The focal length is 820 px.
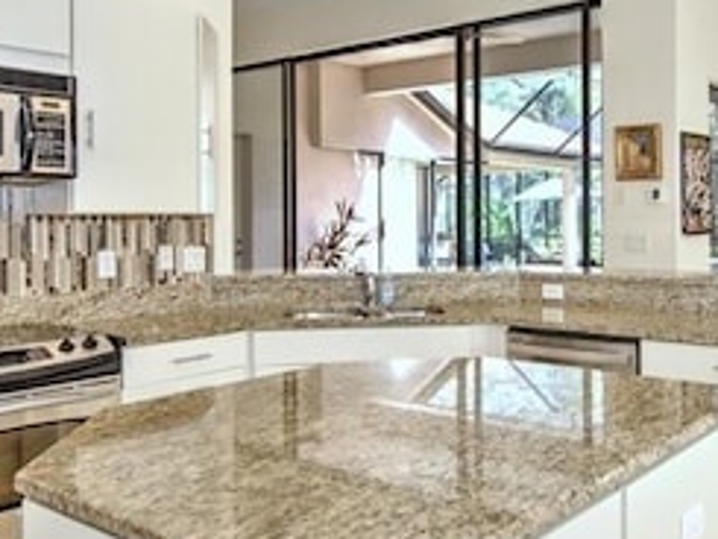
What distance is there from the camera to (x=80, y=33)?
301 centimetres

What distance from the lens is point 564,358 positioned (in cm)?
309

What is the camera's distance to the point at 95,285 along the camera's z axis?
134 inches

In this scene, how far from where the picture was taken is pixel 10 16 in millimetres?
2839

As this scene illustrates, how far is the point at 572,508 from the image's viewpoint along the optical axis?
1.16m

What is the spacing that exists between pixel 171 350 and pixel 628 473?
6.70 ft

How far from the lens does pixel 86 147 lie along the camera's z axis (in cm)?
307

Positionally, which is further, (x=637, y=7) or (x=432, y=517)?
(x=637, y=7)

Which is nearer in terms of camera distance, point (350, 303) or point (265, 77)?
point (350, 303)

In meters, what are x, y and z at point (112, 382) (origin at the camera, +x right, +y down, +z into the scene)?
(-0.77, 0.36, 2.83)

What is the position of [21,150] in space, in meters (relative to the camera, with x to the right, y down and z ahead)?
(-1.08, -0.40, 2.86)

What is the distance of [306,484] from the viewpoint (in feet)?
4.08

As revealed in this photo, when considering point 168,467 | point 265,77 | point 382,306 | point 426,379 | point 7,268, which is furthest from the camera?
point 265,77

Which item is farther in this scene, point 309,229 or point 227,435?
point 309,229

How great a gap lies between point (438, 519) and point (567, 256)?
4.63m

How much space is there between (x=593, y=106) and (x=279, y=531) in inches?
174

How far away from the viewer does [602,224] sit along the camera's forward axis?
4871mm

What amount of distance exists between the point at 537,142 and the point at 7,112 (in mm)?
3662

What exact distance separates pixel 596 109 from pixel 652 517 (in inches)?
156

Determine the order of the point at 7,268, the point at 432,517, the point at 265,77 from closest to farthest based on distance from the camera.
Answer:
the point at 432,517 < the point at 7,268 < the point at 265,77

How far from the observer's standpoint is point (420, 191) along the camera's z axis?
752cm

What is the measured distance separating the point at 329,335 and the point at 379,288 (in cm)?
56

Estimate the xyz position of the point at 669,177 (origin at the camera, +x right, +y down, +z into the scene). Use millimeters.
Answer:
(1791, -531, 4495)
